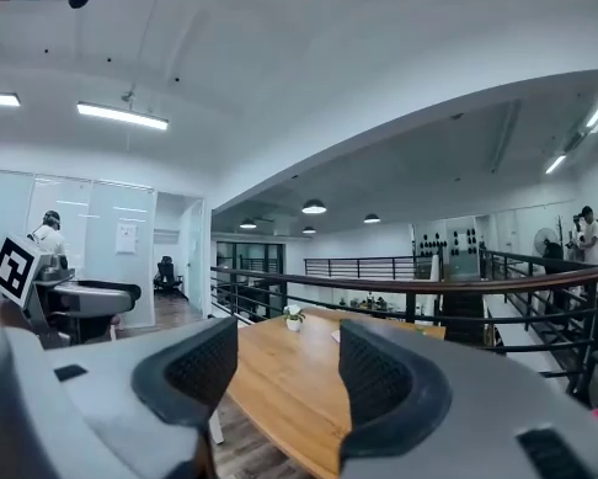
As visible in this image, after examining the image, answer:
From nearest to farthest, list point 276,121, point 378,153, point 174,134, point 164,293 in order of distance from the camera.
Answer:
1. point 276,121
2. point 174,134
3. point 378,153
4. point 164,293

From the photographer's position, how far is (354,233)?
290.99 inches

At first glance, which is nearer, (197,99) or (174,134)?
(197,99)

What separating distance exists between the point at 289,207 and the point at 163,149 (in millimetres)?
5117

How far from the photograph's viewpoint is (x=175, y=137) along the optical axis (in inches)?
109.24

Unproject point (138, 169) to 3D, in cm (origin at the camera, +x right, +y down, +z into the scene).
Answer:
(-279.6, -118.6, 246.5)

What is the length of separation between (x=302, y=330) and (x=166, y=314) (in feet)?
11.505

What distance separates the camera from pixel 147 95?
6.048 ft

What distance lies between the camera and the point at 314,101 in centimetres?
166.8

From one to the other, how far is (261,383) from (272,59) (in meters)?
3.089

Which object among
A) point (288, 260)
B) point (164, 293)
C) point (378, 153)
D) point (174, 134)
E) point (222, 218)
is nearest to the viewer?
point (174, 134)

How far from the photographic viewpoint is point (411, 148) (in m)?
3.549

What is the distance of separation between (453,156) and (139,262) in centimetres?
700.7

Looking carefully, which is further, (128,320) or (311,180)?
(311,180)

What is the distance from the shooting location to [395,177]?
5076 millimetres

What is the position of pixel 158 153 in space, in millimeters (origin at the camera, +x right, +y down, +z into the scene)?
(-2579, -1549, 2674)

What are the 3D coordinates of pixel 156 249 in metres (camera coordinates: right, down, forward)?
(-4.191, 0.347, 4.675)

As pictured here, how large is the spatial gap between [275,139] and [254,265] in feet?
19.607

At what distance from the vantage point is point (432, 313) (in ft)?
12.444

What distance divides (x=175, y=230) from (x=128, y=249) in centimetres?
283.0

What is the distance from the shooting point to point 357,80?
1.315 meters

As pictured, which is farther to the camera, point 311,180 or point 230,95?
point 311,180

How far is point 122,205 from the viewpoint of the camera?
2.305 meters
